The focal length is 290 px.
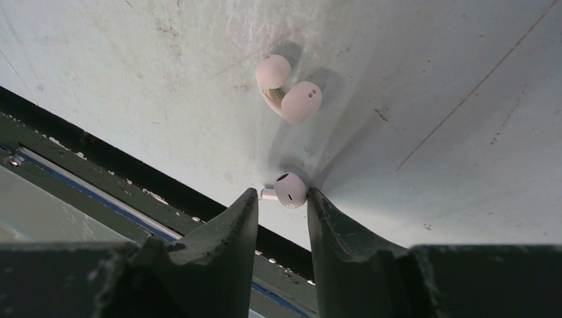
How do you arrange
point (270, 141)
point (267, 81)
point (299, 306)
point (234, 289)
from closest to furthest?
point (234, 289) < point (267, 81) < point (270, 141) < point (299, 306)

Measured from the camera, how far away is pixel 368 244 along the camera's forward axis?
76 mm

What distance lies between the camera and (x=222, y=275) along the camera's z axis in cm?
6.8

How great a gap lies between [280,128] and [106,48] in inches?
3.86

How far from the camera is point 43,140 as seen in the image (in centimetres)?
24.5

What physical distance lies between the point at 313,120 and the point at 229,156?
0.059 metres

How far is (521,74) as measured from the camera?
0.081 metres

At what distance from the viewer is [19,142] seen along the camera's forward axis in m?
0.272

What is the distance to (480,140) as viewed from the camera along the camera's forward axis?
9.7 cm

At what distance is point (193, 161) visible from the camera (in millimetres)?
175

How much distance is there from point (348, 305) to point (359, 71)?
0.074 meters

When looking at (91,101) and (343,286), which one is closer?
(343,286)

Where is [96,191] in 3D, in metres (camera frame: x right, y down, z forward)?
(-0.179, 0.030, 0.271)

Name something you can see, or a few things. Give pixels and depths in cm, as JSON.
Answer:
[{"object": "dark rail", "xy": [100, 178], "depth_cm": 24.6}, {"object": "table", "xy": [464, 165], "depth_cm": 10.6}]

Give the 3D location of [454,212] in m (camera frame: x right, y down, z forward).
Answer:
(0.073, 0.023, 0.121)

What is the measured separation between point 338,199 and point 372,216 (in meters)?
0.019

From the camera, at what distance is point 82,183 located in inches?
10.77

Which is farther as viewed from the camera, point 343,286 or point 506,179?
point 506,179
